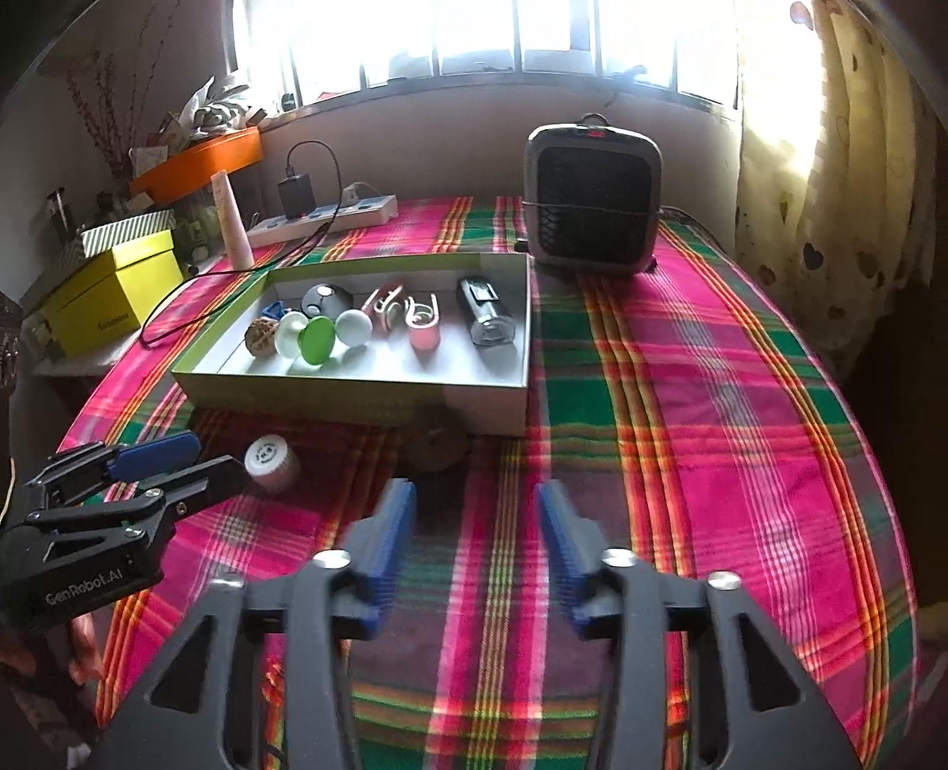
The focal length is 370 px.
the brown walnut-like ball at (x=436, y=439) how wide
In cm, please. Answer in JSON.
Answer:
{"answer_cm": 3.2}
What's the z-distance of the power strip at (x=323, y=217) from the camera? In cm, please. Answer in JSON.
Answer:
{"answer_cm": 44.6}
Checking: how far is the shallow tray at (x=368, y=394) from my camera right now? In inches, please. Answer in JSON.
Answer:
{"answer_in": 7.0}
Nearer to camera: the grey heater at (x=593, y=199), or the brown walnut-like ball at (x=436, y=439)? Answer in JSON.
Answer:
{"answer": "brown walnut-like ball"}
